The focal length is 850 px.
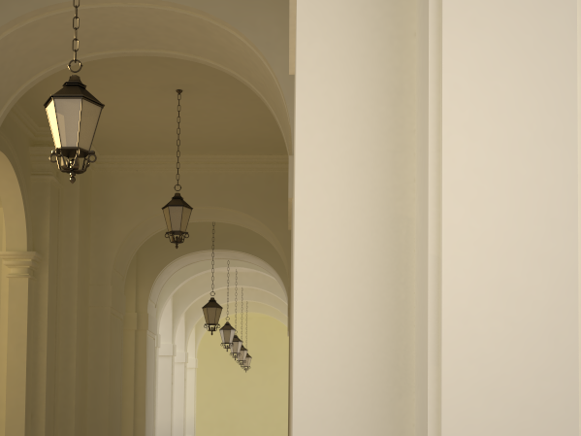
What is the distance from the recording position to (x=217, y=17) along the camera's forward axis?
29.8ft

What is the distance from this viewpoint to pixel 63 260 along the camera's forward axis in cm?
1612

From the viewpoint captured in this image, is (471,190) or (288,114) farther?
(288,114)

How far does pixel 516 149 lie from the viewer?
3.63 meters

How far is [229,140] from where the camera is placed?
16.5 m

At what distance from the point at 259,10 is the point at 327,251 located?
18.4ft

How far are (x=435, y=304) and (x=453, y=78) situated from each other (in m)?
0.93

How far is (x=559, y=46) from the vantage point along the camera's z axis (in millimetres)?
3732

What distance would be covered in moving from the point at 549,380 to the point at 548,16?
150 cm

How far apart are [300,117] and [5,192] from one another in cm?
1175

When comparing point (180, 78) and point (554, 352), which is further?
point (180, 78)

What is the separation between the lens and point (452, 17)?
3760 mm

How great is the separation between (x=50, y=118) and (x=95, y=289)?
403 inches

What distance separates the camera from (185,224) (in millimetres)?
13618

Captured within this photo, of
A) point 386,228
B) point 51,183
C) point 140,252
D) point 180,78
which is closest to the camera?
point 386,228

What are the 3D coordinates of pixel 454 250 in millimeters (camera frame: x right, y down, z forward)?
(669, 134, 3537)

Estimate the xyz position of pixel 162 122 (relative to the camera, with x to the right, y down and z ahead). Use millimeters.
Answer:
(-2282, -1652, 15592)

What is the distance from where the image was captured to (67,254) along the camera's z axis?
1614cm

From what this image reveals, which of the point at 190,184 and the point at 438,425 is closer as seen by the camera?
the point at 438,425

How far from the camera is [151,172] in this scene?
57.5 feet

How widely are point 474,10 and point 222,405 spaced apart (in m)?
40.3

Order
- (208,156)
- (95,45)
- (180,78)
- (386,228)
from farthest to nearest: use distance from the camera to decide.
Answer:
(208,156) > (180,78) > (95,45) > (386,228)

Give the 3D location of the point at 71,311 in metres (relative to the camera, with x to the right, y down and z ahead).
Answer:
(-4.15, 1.73, 15.89)
